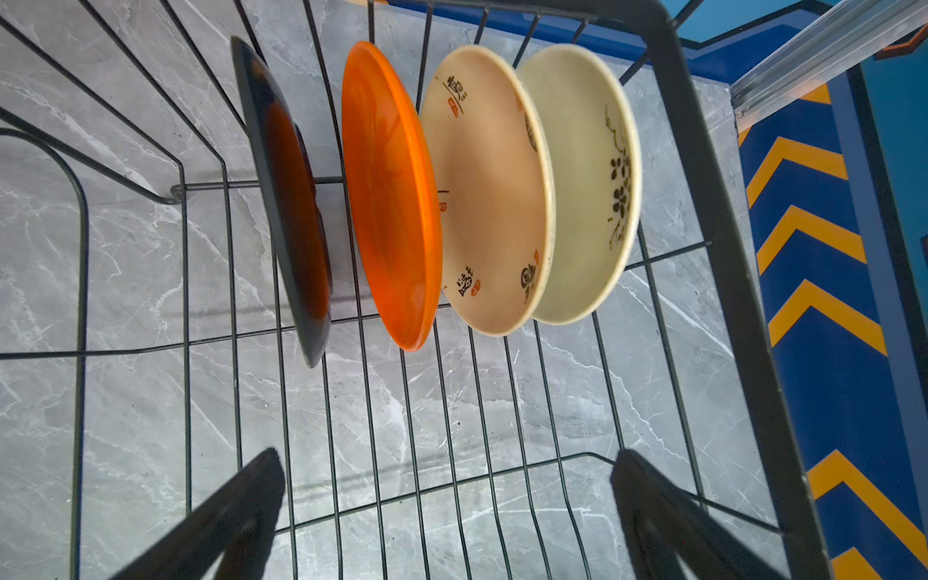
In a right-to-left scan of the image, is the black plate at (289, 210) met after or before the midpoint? After.
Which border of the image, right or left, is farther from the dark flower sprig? Left.
